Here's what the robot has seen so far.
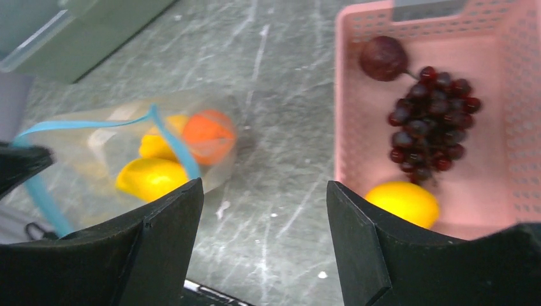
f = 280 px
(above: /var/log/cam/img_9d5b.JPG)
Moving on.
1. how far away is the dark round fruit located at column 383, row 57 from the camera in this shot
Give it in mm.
The distance from the camera to the dark round fruit located at column 383, row 57 is 350 mm.
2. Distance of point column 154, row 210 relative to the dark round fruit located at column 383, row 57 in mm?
In the real scene, the dark round fruit located at column 383, row 57 and point column 154, row 210 are separated by 340 mm, point to point.
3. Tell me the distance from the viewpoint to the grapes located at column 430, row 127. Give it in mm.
The camera sees the grapes located at column 430, row 127 at a depth of 314 mm.
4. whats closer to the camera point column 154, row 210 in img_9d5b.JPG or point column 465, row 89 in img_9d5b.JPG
Out of point column 154, row 210 in img_9d5b.JPG and point column 465, row 89 in img_9d5b.JPG, closest to the camera is point column 154, row 210 in img_9d5b.JPG.
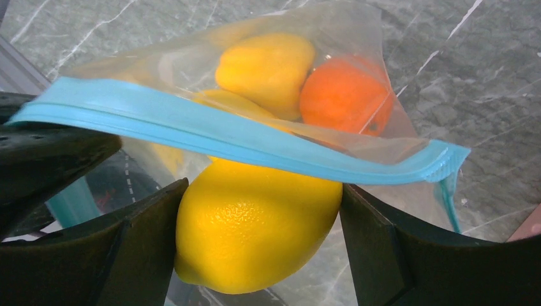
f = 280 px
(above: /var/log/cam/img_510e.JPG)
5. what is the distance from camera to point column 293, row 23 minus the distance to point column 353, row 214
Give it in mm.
Subtracting the depth of point column 353, row 214 from that of point column 293, row 23 gives 171 mm.
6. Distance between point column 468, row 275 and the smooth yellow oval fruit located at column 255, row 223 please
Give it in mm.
The distance of point column 468, row 275 from the smooth yellow oval fruit located at column 255, row 223 is about 70 mm.
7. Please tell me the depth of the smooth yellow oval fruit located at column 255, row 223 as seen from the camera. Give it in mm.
The smooth yellow oval fruit located at column 255, row 223 lies at roughly 105 mm from the camera.
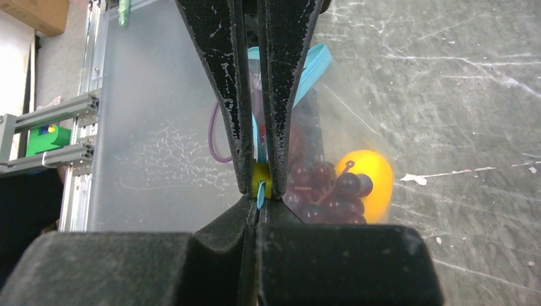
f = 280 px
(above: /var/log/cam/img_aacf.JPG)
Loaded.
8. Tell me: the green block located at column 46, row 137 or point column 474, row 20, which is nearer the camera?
In this photo, of the green block located at column 46, row 137 and point column 474, row 20, the one closer to the camera is point column 474, row 20.
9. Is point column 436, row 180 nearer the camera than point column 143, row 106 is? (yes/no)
yes
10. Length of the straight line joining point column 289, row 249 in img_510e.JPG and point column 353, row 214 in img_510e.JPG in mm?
distance from point column 289, row 249 in img_510e.JPG to point column 353, row 214 in img_510e.JPG is roughly 32 mm
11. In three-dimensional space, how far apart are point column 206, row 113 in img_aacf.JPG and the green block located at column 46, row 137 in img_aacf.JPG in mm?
Measured point to point, point column 206, row 113 in img_aacf.JPG and the green block located at column 46, row 137 in img_aacf.JPG are 462 mm apart.
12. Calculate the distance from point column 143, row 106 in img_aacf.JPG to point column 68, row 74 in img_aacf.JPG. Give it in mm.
Measured point to point, point column 143, row 106 in img_aacf.JPG and point column 68, row 74 in img_aacf.JPG are 2062 mm apart.
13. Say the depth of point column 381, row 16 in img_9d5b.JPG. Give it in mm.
The camera sees point column 381, row 16 in img_9d5b.JPG at a depth of 341 mm.
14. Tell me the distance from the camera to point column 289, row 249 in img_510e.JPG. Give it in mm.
The camera depth at point column 289, row 249 in img_510e.JPG is 109 mm.
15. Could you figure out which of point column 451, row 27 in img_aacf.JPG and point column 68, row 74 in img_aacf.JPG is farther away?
When point column 451, row 27 in img_aacf.JPG and point column 68, row 74 in img_aacf.JPG are compared by camera distance, the farther is point column 68, row 74 in img_aacf.JPG.
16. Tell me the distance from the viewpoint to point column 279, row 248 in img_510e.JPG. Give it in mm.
Point column 279, row 248 in img_510e.JPG lies at roughly 107 mm from the camera.
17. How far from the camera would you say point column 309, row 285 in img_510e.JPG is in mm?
In camera coordinates, point column 309, row 285 in img_510e.JPG has a depth of 325 mm.
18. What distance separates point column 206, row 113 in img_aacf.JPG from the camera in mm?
Point column 206, row 113 in img_aacf.JPG appears at a camera distance of 529 mm.
